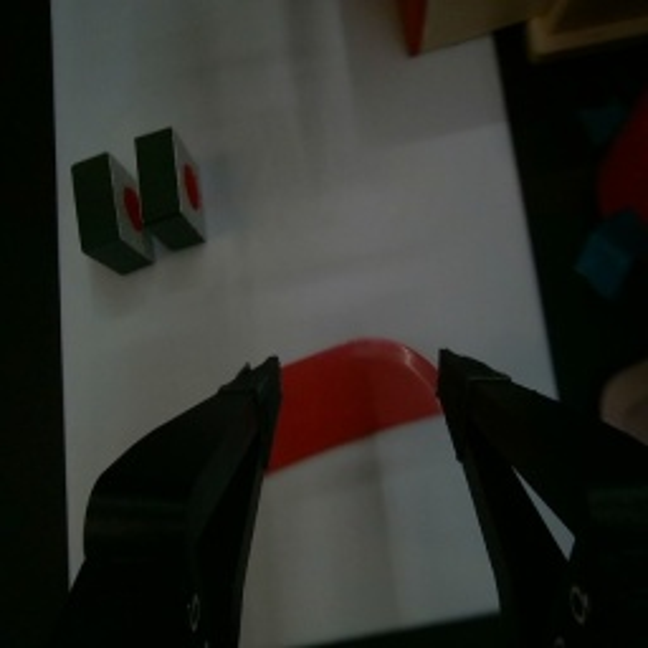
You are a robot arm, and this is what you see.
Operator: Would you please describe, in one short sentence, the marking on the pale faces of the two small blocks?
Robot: Each pale face has a round red spot on it.
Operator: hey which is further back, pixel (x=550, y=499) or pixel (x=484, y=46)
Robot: Pixel (x=484, y=46).
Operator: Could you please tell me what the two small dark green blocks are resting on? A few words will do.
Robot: On a white sheet
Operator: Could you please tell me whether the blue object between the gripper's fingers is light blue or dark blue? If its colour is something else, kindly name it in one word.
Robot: Red
